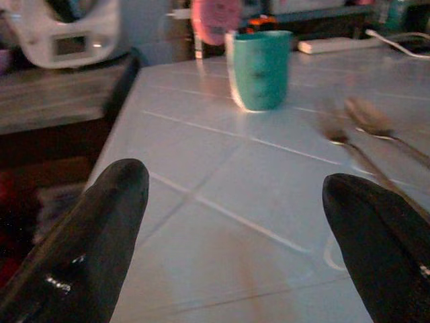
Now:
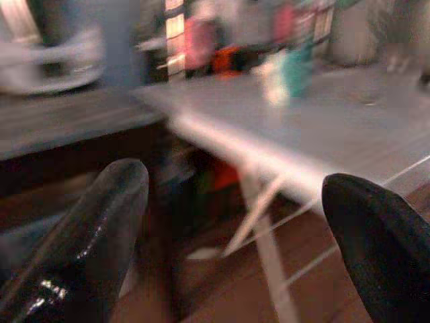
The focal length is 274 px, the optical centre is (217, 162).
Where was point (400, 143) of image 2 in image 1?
hidden
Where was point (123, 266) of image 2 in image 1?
on the gripper
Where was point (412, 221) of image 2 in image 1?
on the gripper
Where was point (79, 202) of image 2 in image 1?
on the gripper
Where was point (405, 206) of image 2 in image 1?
on the gripper
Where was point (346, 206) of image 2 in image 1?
on the gripper
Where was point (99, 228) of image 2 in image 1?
on the gripper
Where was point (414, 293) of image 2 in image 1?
on the gripper
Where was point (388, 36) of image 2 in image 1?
out of view
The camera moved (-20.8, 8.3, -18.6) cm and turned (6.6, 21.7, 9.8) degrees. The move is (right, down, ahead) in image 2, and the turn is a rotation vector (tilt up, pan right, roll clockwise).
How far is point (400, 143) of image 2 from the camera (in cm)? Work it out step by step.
Match in image 1: hidden, so can't triangulate
Estimated depth ≈ 38.3 cm
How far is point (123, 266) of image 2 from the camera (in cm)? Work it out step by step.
Match in image 1: it moves with the camera, so can't triangulate
Estimated depth ≈ 7.8 cm
